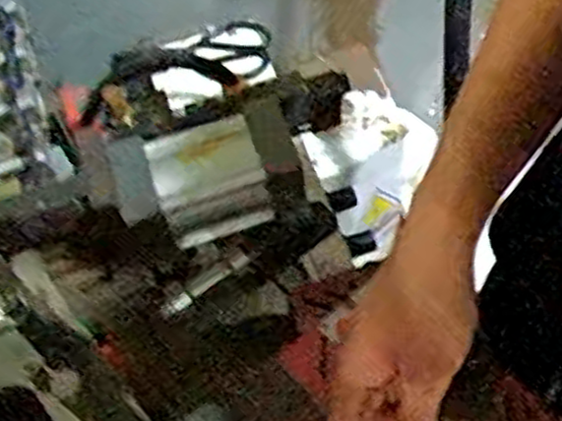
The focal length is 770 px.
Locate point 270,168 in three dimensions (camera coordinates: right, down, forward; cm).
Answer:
(-0.8, -3.2, 58.6)

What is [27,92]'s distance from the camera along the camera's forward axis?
31.27 inches

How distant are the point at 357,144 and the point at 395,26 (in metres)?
0.205

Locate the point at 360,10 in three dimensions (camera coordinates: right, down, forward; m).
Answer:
(0.112, -0.280, 1.080)

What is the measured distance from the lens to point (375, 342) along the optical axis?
1.392ft

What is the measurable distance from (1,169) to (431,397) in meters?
0.495

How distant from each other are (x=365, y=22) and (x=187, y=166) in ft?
1.914

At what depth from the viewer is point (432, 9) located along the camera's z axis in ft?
3.836

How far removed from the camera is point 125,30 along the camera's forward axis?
1.035 m

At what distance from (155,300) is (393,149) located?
55.5 cm

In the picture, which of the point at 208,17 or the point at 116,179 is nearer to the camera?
the point at 116,179

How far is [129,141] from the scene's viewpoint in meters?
0.602

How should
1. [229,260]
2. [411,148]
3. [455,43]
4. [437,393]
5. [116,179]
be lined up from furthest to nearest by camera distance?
[411,148], [455,43], [229,260], [116,179], [437,393]

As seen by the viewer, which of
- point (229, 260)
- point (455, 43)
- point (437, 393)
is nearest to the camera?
point (437, 393)

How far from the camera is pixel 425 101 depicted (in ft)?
4.120

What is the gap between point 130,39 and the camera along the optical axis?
3.483ft

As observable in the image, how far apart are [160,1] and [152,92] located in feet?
1.436

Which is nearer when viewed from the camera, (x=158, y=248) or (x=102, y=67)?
(x=158, y=248)

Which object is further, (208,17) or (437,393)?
(208,17)

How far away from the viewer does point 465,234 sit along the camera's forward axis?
0.423m

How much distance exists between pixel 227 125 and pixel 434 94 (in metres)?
0.712

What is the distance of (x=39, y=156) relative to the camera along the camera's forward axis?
0.760m

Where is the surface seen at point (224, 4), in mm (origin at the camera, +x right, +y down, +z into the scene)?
(-79, -290, 1091)
